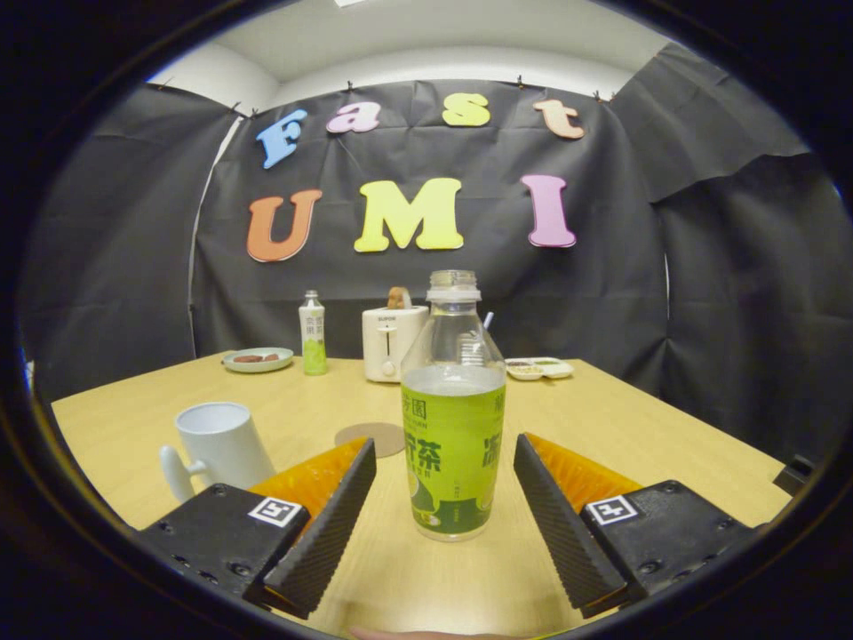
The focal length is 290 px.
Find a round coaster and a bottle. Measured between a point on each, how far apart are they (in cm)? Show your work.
Round coaster: pixel (386, 432), depth ≈ 34.8 cm
Bottle: pixel (453, 367), depth ≈ 13.7 cm
Offset across the image ≈ 16.1 cm
Depth offset = 34.8 − 13.7 = 21.1 cm
Total distance = √(offset across the image² + depth offset²) = √(16.1² + 21.1²) = 26.5 cm
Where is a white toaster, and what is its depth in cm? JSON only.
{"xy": [390, 325], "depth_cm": 53.9}
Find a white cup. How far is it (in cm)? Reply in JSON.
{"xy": [228, 456], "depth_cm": 14.0}
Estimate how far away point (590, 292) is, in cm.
82.3
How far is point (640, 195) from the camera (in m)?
0.766
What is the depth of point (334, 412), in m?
0.401
